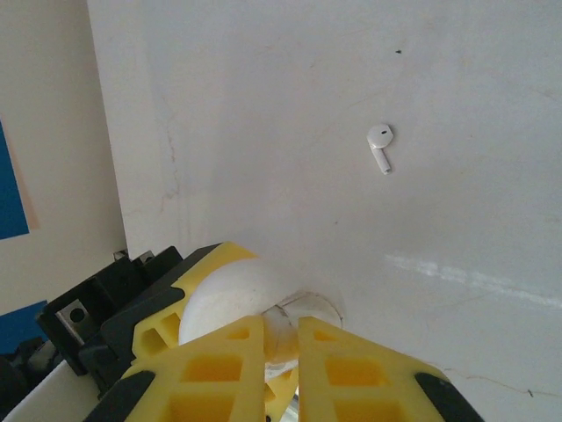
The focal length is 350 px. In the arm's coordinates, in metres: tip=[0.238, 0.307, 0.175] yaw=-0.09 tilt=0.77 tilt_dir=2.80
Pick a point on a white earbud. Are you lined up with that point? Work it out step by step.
White earbud: pixel (379, 136)
Where the gripper would land if lowered vertically: (285, 333)
Gap right in the picture ≈ -0.058 m (measured in the arm's xy plane; from this camera angle, the point appears right of the landing spot)
Gap up in the picture ≈ 0.041 m
Picture right, in the arm's axes = (cos(yaw), sin(yaw)) = (cos(-0.09), sin(-0.09)) = (0.996, -0.090)
Picture up, in the arm's axes = (-sin(yaw), cos(yaw)) = (0.090, 0.996)
Move = gap right × picture right + gap up × picture up = -0.058 × (0.996, -0.090) + 0.041 × (0.090, 0.996) = (-0.054, 0.046) m
New position = tip + move = (0.238, 0.307) + (-0.054, 0.046) = (0.184, 0.353) m
Length of the move = √((-0.054)² + 0.046²) = 0.071 m
Lined up (within 0.02 m)? 0.071 ≥ 0.02, so no
